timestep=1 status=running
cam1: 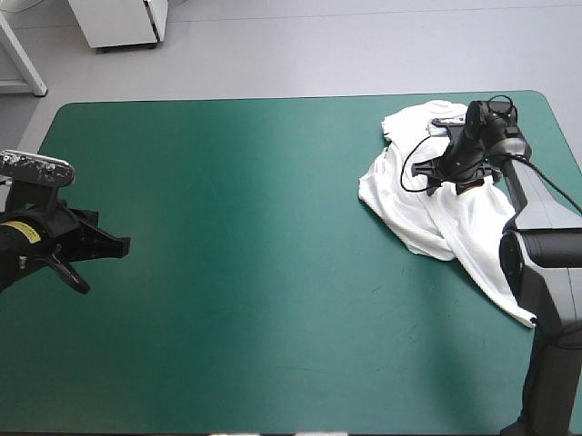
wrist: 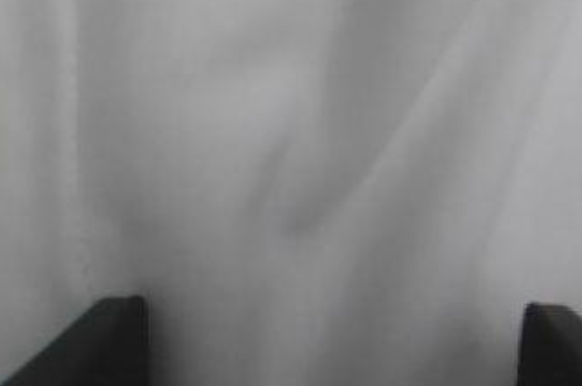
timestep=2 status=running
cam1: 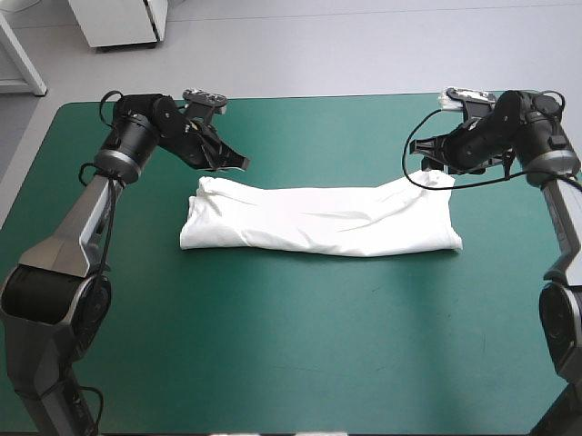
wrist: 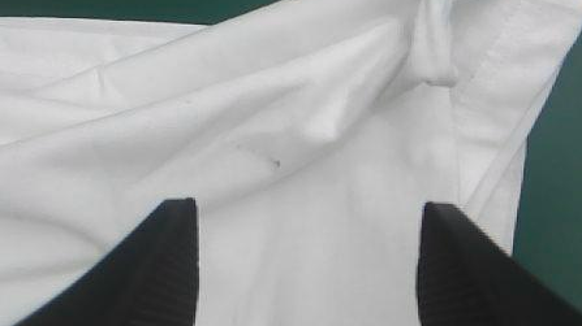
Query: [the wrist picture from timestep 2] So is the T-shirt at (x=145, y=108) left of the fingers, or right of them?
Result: left
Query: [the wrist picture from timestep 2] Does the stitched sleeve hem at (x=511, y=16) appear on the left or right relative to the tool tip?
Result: right
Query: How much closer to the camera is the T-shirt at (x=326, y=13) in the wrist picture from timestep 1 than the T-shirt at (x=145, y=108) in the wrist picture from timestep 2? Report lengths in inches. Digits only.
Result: 5.5
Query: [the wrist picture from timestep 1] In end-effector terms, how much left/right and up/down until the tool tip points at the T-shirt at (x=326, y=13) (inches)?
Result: left 0.0, then up 1.8
